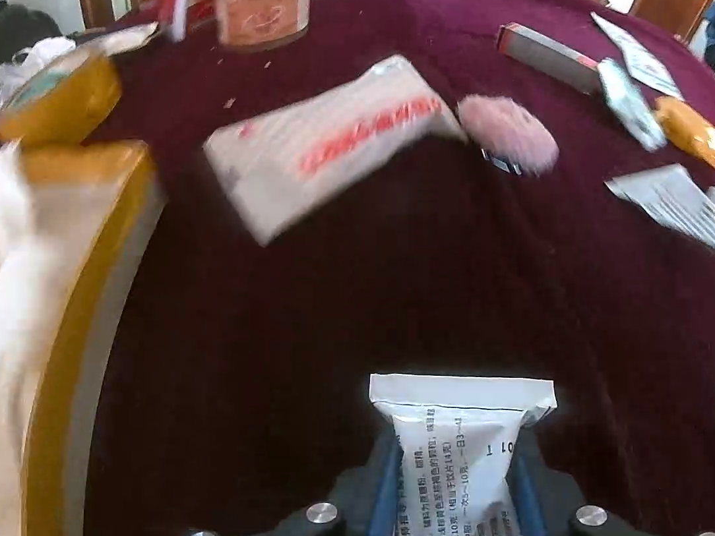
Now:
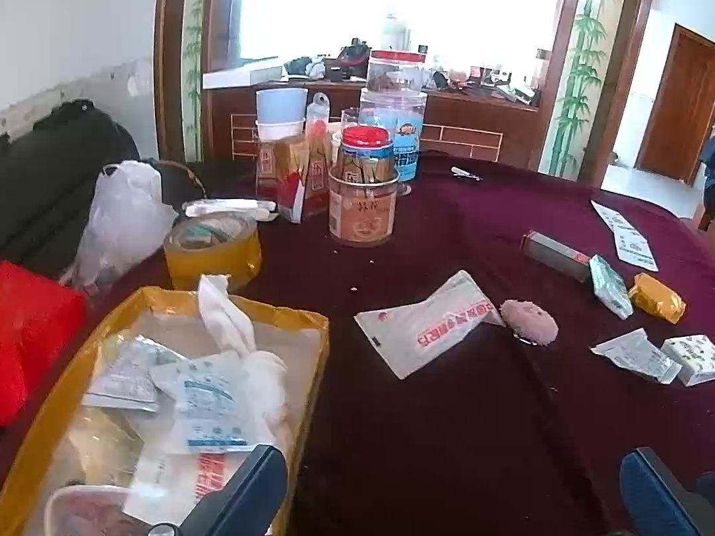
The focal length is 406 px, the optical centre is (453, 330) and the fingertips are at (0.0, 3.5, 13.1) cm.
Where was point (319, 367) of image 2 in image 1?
[114, 236]
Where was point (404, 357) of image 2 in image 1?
[273, 197]
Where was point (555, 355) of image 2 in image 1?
[551, 191]
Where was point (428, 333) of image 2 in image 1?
[319, 150]
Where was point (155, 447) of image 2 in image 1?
out of view
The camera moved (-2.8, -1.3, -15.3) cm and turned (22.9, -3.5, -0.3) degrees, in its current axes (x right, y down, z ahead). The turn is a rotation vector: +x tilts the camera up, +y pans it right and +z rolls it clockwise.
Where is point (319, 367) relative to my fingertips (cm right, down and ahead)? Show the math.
Match in image 1: (114, 236)
Lens distortion: too large to triangulate
Depth ≈ 28.0 cm
Right of the camera ≈ -9.6 cm
Down from the camera ≈ 2.6 cm
Offset = (right, down, depth) − fingertips = (-9.6, 2.6, 28.0) − (0.0, 3.5, 13.1) = (-9.6, -0.9, 14.9) cm
Between the fingers? no
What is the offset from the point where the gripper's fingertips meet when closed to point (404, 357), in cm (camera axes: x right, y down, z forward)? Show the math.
Match in image 1: (273, 197)
Lens distortion: too large to triangulate
Depth ≈ 32.7 cm
Right of the camera = (x − centre x) × depth ÷ focal length = (404 − 453) × 32.7 ÷ 406 = -3.9 cm
Down from the camera = (y − centre y) × depth ÷ focal length = (357 − 330) × 32.7 ÷ 406 = 2.2 cm
Offset = (right, down, depth) − fingertips = (-3.9, 2.2, 32.7) − (0.0, 3.5, 13.1) = (-3.9, -1.3, 19.6) cm
Between the fingers? no
